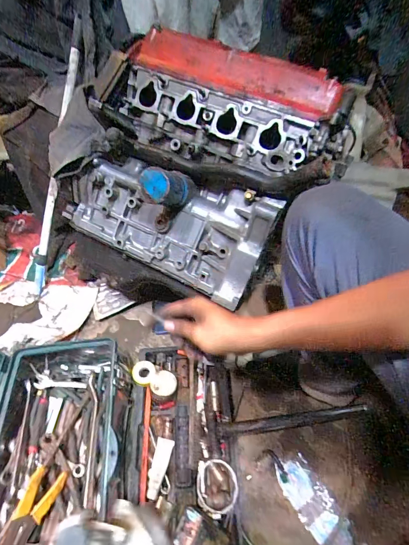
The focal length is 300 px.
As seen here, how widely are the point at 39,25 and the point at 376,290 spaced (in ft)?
3.264

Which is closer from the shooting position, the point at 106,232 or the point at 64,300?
the point at 106,232

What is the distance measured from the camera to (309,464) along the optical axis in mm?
631

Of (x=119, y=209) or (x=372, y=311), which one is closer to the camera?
(x=372, y=311)

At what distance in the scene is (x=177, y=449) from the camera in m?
0.621

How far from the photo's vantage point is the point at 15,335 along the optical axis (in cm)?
81.4

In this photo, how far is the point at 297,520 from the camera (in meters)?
0.583

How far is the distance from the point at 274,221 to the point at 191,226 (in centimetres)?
18.8

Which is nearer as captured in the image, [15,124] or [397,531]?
[397,531]

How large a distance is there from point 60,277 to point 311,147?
2.557 feet

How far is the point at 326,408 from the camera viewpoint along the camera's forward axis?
682mm

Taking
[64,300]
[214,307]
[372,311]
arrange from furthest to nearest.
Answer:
[64,300] → [214,307] → [372,311]

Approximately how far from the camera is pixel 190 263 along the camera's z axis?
646mm

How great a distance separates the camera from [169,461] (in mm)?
610

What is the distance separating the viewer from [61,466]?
582mm

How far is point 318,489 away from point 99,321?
64.5 centimetres

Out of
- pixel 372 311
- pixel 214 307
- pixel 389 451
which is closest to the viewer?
pixel 372 311

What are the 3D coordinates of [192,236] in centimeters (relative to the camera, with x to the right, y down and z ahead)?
(-2.5, -7.6, 63.7)

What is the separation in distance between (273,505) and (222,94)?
32.30 inches

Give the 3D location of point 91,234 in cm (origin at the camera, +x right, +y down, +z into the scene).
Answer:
(-26.3, -8.9, 70.0)

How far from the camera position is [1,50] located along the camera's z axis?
2.911ft

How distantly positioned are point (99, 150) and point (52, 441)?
0.607 meters

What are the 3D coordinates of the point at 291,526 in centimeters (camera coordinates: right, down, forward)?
(16.8, 49.0, 57.8)
